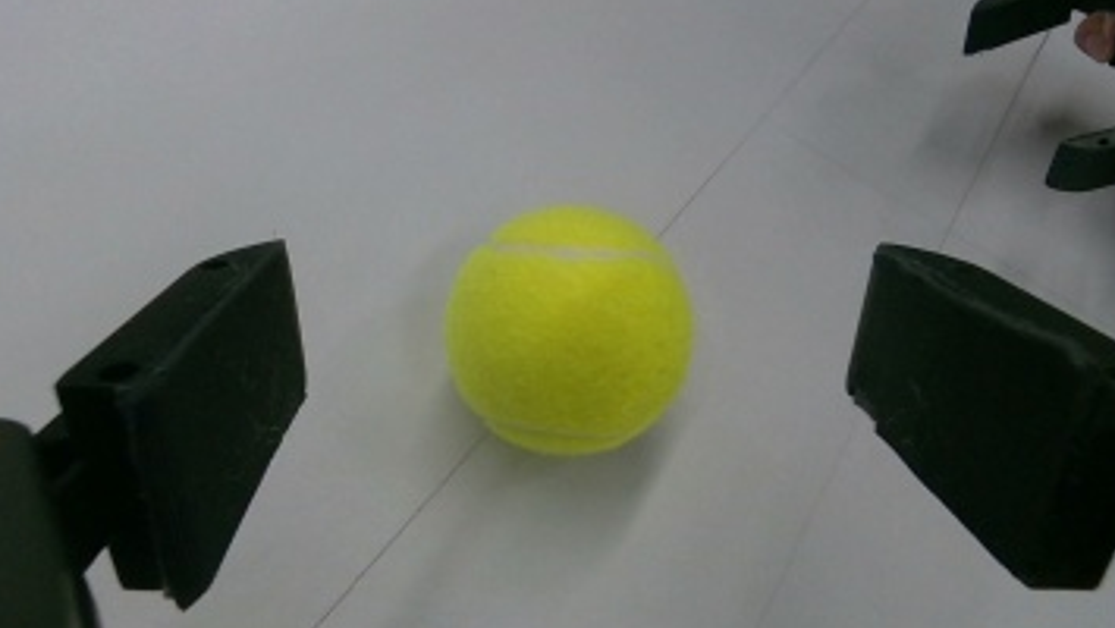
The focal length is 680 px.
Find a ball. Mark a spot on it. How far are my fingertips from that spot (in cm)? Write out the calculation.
Where the fingertips would meet: pixel (563, 310), depth ≈ 10.8 cm
Ball: pixel (570, 328), depth ≈ 15.7 cm
Ahead = object depth - fingertip depth = 15.7 - 10.8 = 4.9 cm
Right of the fingertips ≈ 0.4 cm
Down from the fingertips ≈ 0.2 cm
Total distance = √(ahead² + right² + down²) = √(4.9² + 0.4² + 0.2²) = 4.9 cm
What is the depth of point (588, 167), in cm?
26.7
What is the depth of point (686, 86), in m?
0.307
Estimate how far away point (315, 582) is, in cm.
17.2
